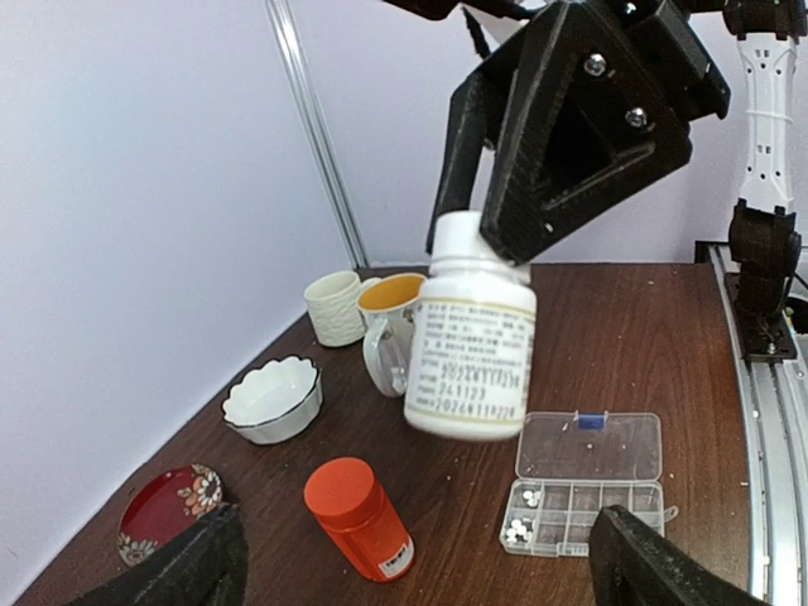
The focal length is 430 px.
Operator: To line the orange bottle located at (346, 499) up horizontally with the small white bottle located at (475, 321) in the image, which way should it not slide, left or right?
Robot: Left
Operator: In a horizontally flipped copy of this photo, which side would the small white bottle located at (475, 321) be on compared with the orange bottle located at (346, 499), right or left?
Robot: Left
